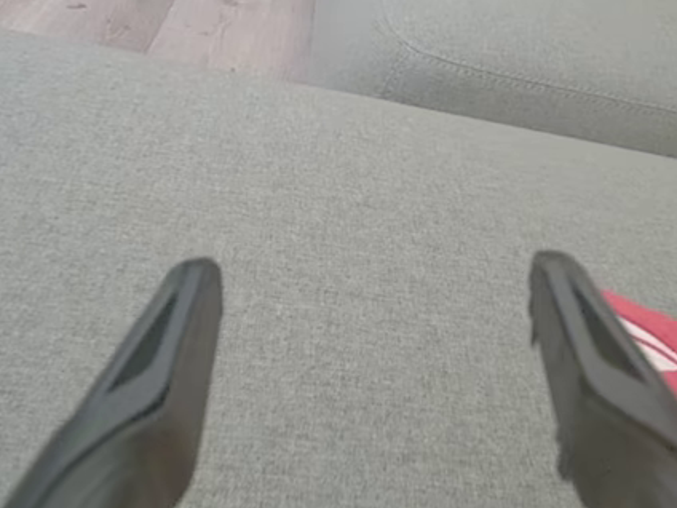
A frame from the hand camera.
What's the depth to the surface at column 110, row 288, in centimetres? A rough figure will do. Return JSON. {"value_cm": 27}
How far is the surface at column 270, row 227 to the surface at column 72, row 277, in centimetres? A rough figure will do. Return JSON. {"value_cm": 8}
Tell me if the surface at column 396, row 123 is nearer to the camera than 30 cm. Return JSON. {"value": false}
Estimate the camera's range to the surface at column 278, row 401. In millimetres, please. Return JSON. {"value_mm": 244}
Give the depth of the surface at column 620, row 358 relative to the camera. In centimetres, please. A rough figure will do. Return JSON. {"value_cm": 9}
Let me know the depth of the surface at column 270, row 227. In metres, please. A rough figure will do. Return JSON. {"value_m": 0.31}
